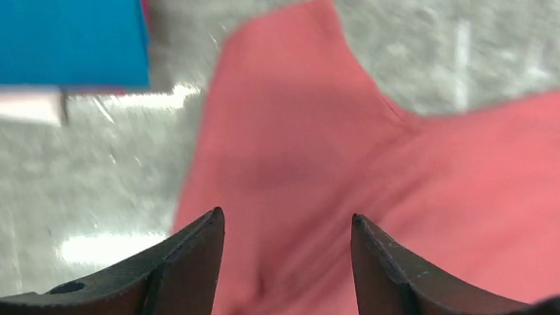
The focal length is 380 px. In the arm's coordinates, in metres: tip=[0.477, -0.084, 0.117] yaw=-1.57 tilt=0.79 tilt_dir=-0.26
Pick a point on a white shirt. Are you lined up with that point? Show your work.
White shirt: at (25, 105)
Going straight down, the gripper lands at: (254, 184)
Error right in the picture ≈ -0.123 m
Error up in the picture ≈ 0.046 m
Picture right, in the arm's axes = (cos(yaw), sin(yaw)) = (cos(-1.57), sin(-1.57)) = (0.001, -1.000)
Picture up, in the arm's axes = (-sin(yaw), cos(yaw)) = (1.000, 0.001)
Move = error right · picture right + error up · picture up = -0.123 · (0.001, -1.000) + 0.046 · (1.000, 0.001) = (0.046, 0.123) m
Target = tip + move = (0.477, -0.084) + (0.046, 0.123) = (0.523, 0.039) m
Length of the move = √(0.046² + 0.123²) = 0.131 m
Lined up (within 0.02 m)? 0.131 ≥ 0.02, so no
